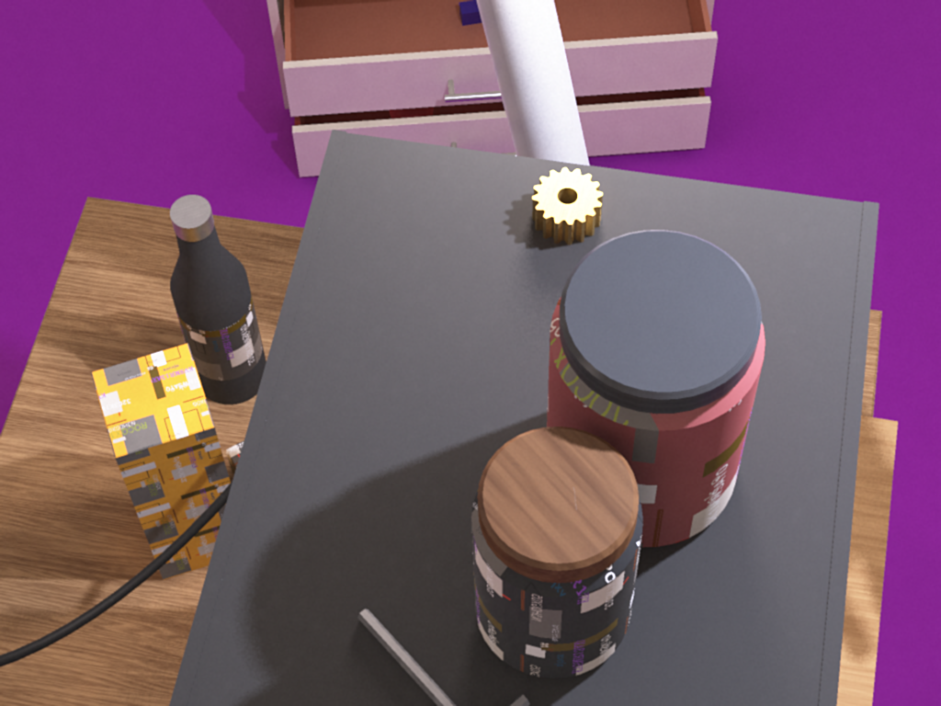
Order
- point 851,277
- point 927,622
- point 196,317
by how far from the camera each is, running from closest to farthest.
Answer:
1. point 851,277
2. point 196,317
3. point 927,622

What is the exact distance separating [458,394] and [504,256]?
0.261 feet

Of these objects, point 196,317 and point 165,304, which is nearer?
point 196,317

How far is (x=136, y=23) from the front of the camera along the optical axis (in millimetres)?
2829

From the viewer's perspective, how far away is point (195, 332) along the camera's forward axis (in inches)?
55.84

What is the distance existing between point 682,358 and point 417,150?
0.861 ft

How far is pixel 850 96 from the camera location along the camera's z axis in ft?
8.942

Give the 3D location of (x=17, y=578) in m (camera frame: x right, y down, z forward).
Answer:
(-0.356, 0.177, 1.432)

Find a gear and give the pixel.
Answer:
[567, 206]

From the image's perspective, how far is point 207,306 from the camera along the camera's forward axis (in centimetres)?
138.7

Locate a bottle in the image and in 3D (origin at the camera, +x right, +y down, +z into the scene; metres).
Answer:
(215, 307), at (-0.194, -0.035, 1.389)

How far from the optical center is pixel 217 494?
4.411 feet

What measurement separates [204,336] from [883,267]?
1.394 metres

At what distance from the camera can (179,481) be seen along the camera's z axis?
131.1 centimetres

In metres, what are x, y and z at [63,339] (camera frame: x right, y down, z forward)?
(-0.345, -0.011, 1.546)

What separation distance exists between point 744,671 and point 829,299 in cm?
19.2

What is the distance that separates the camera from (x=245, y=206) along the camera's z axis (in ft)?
8.668

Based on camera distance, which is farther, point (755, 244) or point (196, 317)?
point (196, 317)

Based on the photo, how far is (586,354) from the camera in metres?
0.692
